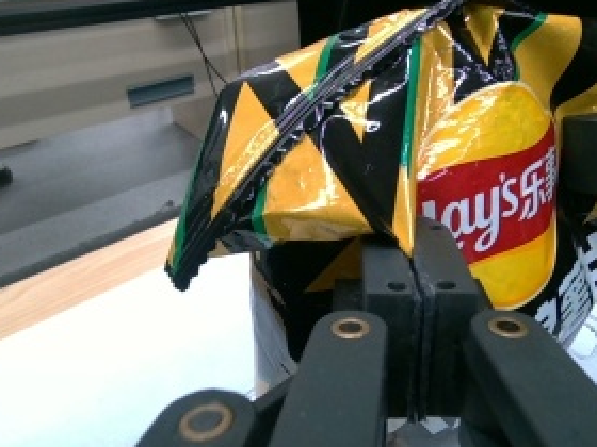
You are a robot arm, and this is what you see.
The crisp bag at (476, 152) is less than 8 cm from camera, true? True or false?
false

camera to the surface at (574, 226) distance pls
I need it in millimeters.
The surface at (574, 226) sits about 154 mm away.

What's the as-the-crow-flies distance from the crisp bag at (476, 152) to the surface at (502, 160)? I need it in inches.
It comes to 0.4 in.

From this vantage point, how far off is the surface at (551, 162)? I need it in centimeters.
The camera is 14.0 cm from the surface at (551, 162).

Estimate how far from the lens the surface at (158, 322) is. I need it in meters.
0.421 m from the camera.

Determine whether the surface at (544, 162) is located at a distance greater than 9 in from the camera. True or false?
false

